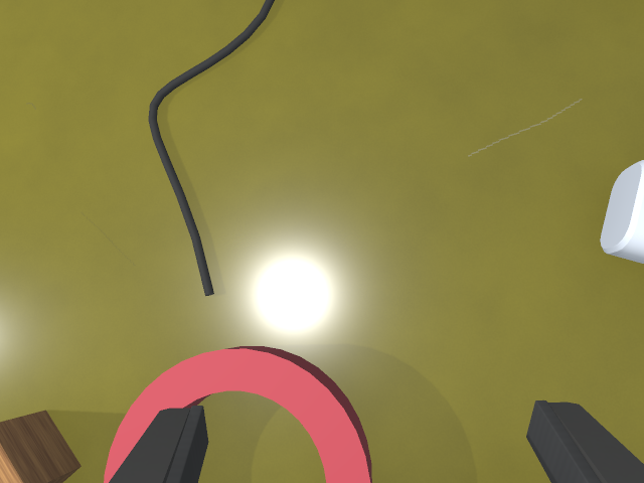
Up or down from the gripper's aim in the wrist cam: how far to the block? 9.8 cm down
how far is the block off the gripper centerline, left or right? 13.3 cm left
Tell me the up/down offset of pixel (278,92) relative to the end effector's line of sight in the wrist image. 4.3 cm up
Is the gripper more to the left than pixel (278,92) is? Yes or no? no
